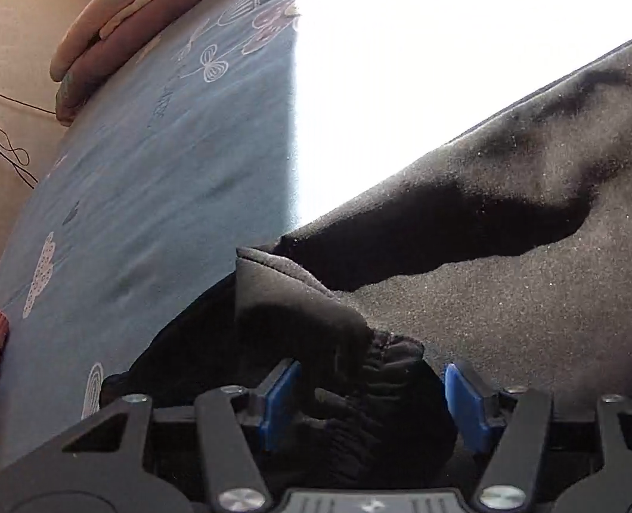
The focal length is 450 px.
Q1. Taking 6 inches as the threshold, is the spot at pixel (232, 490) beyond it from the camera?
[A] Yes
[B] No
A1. [B] No

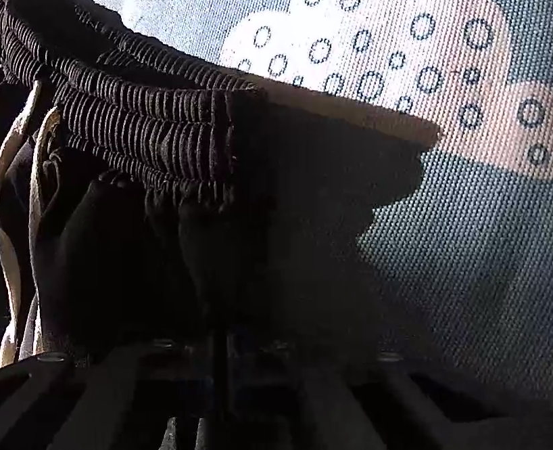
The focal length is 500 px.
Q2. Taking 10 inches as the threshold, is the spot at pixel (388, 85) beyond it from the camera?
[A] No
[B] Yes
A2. [A] No

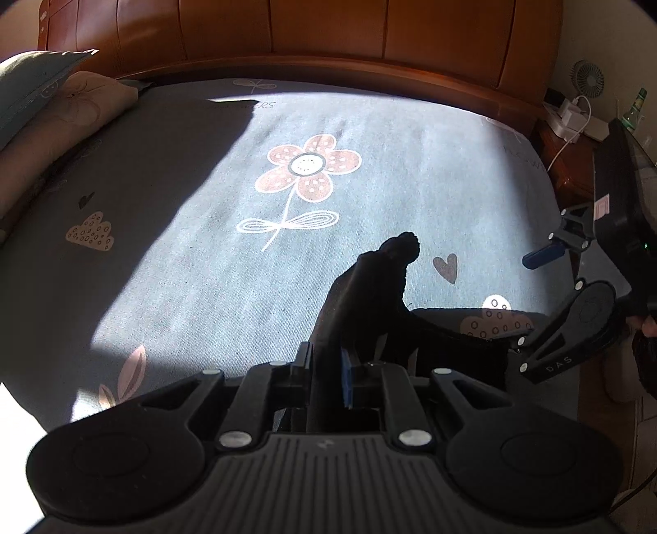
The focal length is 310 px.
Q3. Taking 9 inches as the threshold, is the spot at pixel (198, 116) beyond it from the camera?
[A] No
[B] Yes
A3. [B] Yes

